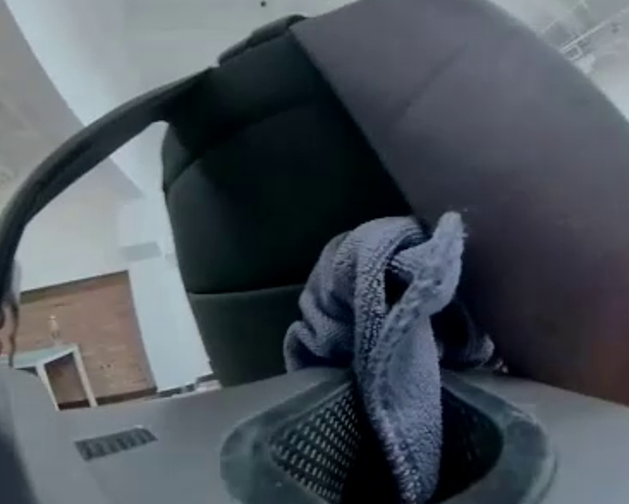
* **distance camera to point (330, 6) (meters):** 2.03
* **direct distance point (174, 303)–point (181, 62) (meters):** 2.60
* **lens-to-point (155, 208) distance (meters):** 2.91
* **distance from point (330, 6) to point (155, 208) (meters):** 2.85
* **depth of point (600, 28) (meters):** 1.22
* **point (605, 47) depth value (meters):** 1.34
